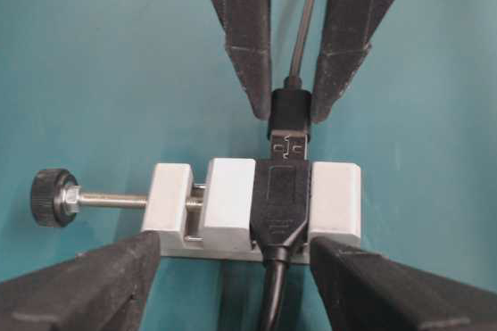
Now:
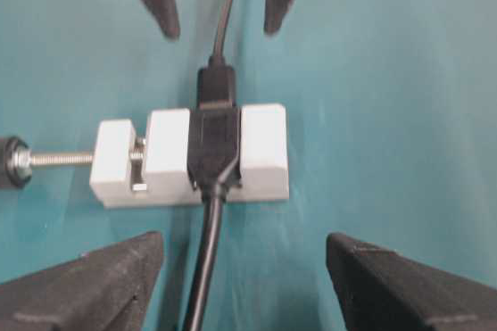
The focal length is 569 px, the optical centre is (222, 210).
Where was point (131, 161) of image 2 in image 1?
[187, 209]
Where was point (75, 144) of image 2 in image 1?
[125, 180]
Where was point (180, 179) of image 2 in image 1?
[241, 236]
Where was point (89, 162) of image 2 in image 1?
[142, 207]
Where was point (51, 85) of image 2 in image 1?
[103, 113]
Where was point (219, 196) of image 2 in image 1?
[283, 261]
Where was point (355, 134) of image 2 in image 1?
[429, 200]
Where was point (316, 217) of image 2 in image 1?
hidden
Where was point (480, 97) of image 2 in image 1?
out of view
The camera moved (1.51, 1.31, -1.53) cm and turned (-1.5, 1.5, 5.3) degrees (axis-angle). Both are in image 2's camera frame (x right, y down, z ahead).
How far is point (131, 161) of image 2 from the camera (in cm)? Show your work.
Same point in image 1: (187, 209)
Lens distortion: small
Corrected for the turn = (187, 209) rotated by (1.5, -1.5, -5.3) degrees = (171, 198)
Parallax in x = 171 - 131 = 40 px
Pixels from centre = 171 - 222 = -51 px
Depth = (focal length * move right - pixels from centre * move ahead) / parallax = (569 * 1.51 - (-51) * (-1.53)) / 40 = (859.19 - 78.03) / 40 = 781.16 / 40 = 19.5 cm
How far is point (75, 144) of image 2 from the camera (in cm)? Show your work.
Same point in image 1: (125, 180)
Lens distortion: small
Corrected for the turn = (125, 180) rotated by (1.5, -1.5, -5.3) degrees = (106, 175)
Parallax in x = 106 - 75 = 31 px
Pixels from centre = 106 - 222 = -116 px
Depth = (focal length * move right - pixels from centre * move ahead) / parallax = (569 * 1.51 - (-116) * (-1.53)) / 31 = (859.19 - 177.48) / 31 = 681.71 / 31 = 22.0 cm
